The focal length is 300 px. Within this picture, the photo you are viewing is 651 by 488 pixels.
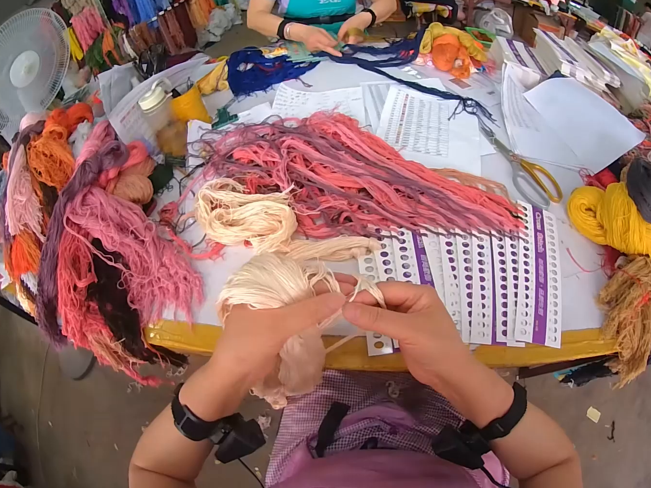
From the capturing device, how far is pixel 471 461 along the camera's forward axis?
22.1cm

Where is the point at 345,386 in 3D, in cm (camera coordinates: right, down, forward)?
(3.4, 25.4, 49.0)

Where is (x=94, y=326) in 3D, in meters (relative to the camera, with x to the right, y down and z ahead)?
(-0.381, 0.129, 0.364)

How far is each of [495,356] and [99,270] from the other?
0.619 m

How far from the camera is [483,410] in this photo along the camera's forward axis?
21.7cm

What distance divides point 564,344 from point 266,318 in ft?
1.304

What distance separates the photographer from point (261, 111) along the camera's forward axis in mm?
634

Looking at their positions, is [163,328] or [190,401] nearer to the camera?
[190,401]

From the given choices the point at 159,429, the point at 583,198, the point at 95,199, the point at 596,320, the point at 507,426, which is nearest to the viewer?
the point at 507,426

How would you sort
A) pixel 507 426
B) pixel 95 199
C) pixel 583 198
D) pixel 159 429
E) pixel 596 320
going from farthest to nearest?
pixel 95 199 → pixel 583 198 → pixel 596 320 → pixel 159 429 → pixel 507 426

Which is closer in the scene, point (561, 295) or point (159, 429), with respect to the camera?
point (159, 429)

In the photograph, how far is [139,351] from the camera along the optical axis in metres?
0.390

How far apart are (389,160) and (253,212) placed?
0.241 metres

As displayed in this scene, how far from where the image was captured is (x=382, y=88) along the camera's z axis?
643mm

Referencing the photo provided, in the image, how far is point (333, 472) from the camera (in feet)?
0.816

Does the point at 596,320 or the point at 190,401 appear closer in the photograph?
the point at 190,401

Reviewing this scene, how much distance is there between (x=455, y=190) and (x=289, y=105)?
0.421 m

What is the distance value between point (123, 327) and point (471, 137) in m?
0.713

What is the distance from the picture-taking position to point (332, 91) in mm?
647

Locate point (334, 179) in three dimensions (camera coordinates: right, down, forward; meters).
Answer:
(0.014, -0.102, 0.467)

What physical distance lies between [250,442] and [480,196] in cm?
45.3

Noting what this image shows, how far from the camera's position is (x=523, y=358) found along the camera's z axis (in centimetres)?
30.7

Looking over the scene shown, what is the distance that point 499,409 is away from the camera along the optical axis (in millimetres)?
214
